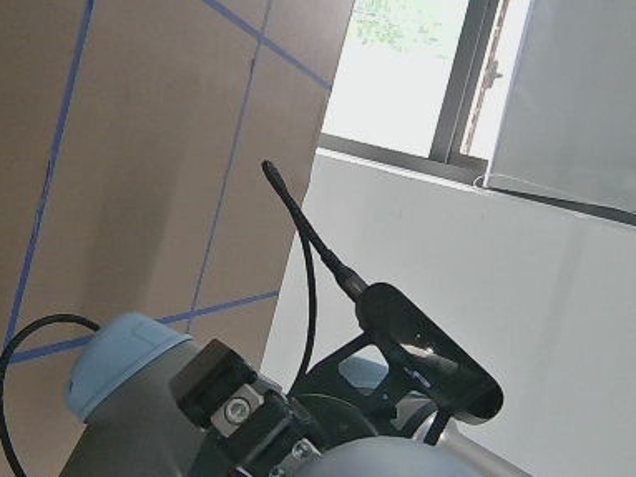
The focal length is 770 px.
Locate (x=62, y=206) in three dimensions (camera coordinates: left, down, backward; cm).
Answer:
(23.8, -3.0, -72.4)

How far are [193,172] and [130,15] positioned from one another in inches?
10.33

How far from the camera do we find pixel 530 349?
2581mm

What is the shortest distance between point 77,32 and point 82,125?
8.7cm

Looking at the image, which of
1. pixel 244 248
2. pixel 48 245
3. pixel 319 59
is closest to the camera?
pixel 48 245

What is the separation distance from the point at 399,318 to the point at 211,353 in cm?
11.7

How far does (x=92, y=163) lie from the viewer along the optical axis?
75.3 centimetres

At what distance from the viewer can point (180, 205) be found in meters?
0.96

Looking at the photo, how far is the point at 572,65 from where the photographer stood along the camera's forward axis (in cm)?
259.6

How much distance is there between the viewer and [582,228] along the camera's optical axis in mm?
2532

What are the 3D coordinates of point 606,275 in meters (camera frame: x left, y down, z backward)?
(-0.949, 0.120, -2.514)

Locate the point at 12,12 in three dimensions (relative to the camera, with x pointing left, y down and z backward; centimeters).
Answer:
(23.4, -17.3, -59.2)

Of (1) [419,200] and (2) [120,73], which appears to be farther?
(1) [419,200]

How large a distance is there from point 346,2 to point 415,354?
1066 mm

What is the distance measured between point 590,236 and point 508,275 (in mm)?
292

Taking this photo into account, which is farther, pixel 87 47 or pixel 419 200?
pixel 419 200

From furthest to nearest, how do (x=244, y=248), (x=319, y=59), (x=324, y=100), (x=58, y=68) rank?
1. (x=324, y=100)
2. (x=319, y=59)
3. (x=244, y=248)
4. (x=58, y=68)

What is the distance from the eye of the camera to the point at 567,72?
260.2 centimetres

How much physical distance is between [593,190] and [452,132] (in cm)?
54.9

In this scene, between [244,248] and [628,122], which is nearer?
[244,248]

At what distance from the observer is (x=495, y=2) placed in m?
2.79

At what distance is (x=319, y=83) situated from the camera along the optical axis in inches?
52.72

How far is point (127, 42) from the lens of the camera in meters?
0.75
